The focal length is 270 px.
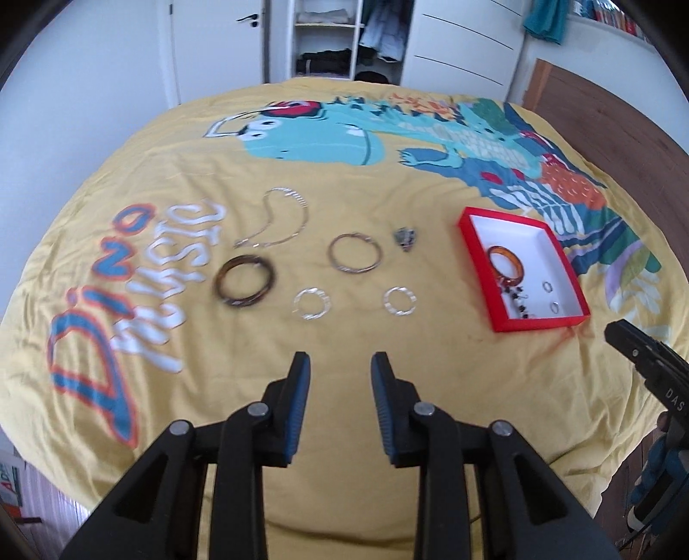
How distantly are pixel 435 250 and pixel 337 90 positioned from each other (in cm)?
86.2

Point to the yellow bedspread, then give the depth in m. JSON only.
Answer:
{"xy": [345, 336], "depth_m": 0.279}

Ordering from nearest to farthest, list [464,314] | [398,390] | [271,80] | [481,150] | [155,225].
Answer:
[398,390] < [464,314] < [155,225] < [481,150] < [271,80]

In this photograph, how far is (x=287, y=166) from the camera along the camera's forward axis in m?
0.46

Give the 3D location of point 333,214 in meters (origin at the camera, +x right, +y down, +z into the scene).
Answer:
(-0.012, -0.115, 0.390)

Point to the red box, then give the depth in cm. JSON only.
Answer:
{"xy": [482, 280], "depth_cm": 32.8}

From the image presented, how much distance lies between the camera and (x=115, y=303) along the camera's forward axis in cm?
25.4

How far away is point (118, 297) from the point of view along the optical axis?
0.853 ft

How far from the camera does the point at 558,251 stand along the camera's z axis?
359 mm

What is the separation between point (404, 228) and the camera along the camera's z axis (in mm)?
384

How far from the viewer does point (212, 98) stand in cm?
82.3

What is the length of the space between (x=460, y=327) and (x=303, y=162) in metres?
0.40

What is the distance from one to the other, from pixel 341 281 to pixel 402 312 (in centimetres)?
8.3

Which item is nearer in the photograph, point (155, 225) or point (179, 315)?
point (179, 315)

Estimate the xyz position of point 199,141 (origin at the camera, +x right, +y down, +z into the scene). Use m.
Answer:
(-0.361, -0.379, 0.526)

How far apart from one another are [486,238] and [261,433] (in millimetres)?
440

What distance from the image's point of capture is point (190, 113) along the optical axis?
0.70 meters

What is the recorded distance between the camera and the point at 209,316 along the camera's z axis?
27.2 cm

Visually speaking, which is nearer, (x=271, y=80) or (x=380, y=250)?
(x=380, y=250)
